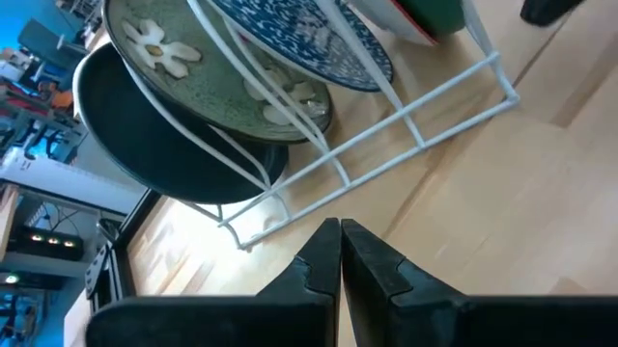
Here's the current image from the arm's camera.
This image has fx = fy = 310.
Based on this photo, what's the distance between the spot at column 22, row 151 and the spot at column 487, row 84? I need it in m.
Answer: Around 1.80 m.
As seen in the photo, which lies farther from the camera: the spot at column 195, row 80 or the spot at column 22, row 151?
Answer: The spot at column 22, row 151, I'd say.
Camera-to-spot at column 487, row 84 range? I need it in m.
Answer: It's about 0.24 m away.
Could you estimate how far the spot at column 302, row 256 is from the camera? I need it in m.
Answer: The camera is 0.07 m from the spot at column 302, row 256.
